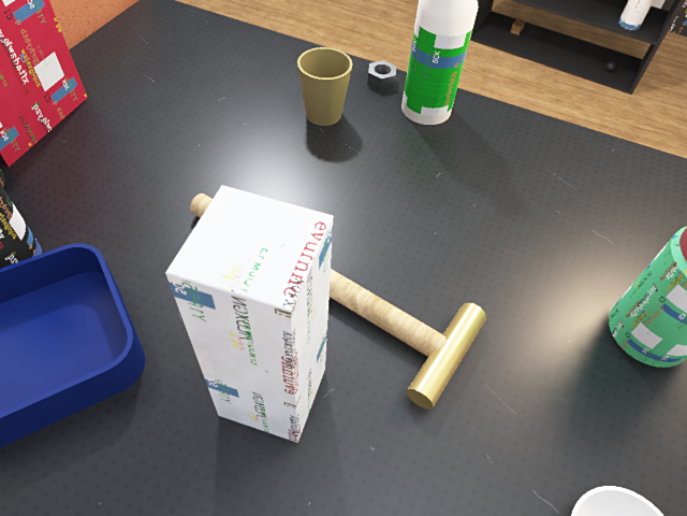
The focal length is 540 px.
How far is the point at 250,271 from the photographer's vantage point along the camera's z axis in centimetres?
30.2

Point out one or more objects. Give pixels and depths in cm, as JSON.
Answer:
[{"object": "hammer", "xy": [405, 329], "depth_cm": 50.8}, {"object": "box", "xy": [258, 306], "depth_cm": 29.6}, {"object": "cup", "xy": [324, 90], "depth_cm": 66.1}, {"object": "nut", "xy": [381, 75], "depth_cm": 75.3}]

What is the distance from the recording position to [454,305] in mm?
554

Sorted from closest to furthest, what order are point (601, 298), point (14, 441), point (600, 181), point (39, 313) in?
point (14, 441), point (39, 313), point (601, 298), point (600, 181)

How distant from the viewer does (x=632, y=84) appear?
2.11 metres

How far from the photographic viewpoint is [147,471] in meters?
0.44

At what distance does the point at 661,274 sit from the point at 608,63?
2012mm

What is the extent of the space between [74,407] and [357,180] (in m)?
0.39

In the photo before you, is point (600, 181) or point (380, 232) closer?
point (380, 232)

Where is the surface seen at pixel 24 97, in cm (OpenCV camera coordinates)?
(-37.3, -18.7, 62.7)

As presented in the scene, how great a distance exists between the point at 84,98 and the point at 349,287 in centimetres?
46.6

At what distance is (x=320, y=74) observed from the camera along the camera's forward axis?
27.88 inches

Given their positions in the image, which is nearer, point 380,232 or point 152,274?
point 152,274

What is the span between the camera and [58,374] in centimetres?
48.5

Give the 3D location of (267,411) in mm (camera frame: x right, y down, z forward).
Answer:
(-60, 120, 424)

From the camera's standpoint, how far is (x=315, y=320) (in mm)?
373

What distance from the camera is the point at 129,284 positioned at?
550mm

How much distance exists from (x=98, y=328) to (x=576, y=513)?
44.8 cm
